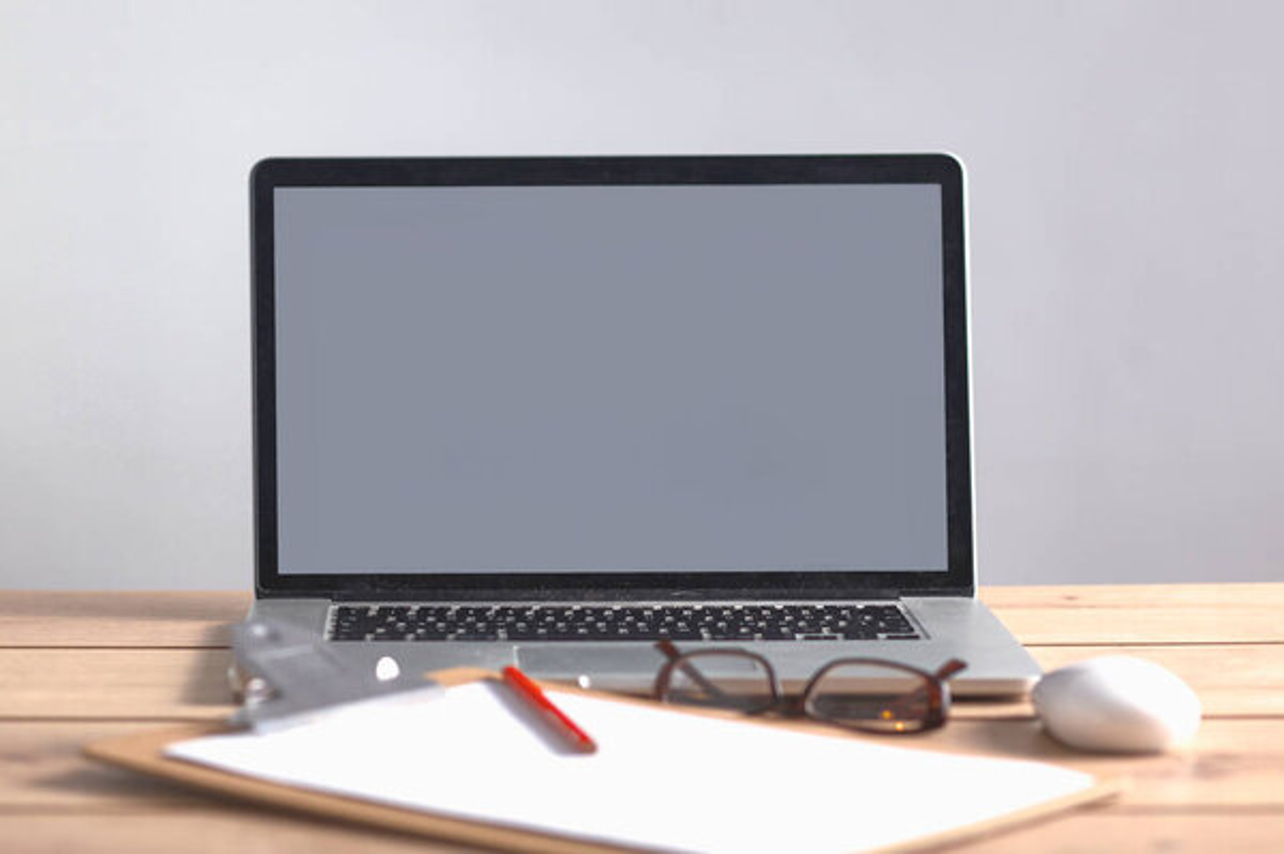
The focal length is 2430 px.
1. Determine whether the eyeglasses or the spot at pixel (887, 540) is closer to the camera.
The eyeglasses is nearer.
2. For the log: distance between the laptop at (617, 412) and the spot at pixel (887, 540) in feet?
Roughly 0.5 ft.
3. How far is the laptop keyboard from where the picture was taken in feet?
Roughly 3.9 ft from the viewpoint.
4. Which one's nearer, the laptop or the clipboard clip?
That's the clipboard clip.
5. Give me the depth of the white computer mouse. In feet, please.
It's about 3.2 ft away.
